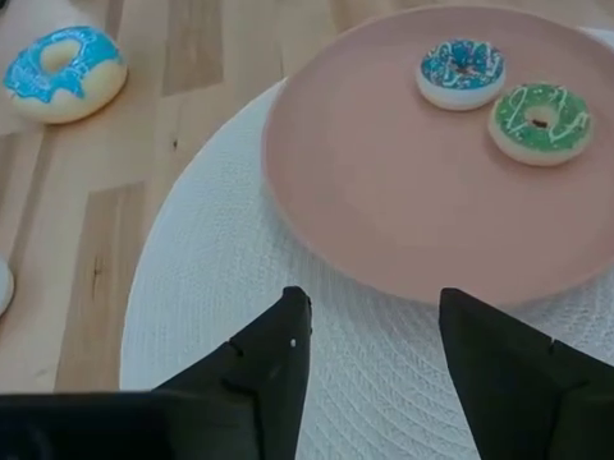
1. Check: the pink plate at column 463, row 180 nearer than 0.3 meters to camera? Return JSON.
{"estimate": true}
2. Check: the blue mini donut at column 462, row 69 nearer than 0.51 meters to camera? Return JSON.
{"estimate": true}
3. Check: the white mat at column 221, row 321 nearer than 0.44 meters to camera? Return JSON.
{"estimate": true}
